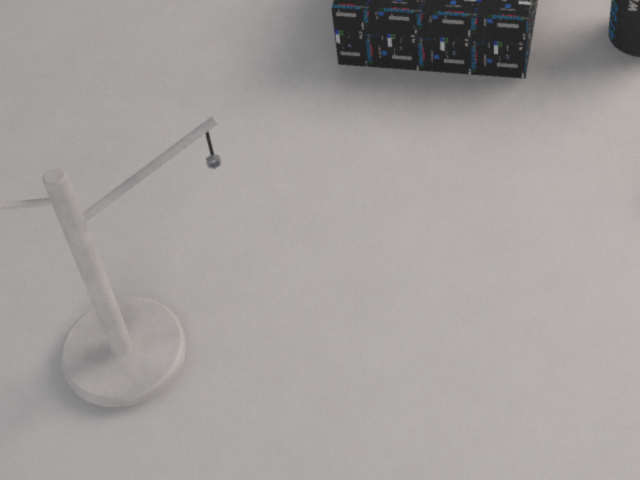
| depth to point column 126, row 309 | 1086 mm |
| point column 58, row 27 depth from viewpoint | 1337 mm |
| point column 478, row 14 to point column 333, row 61 dist | 160 mm |
| distance camera to point column 90, row 366 | 1054 mm |
